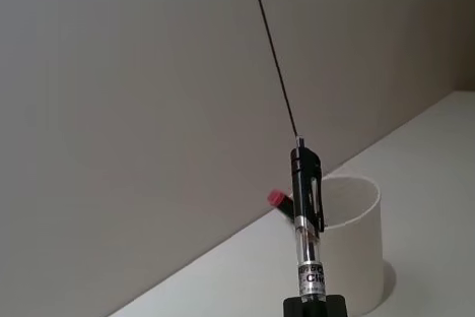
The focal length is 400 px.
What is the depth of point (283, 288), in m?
0.438
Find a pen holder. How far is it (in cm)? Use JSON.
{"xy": [350, 255], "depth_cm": 33.3}
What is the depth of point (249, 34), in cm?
51.6
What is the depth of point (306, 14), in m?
0.564
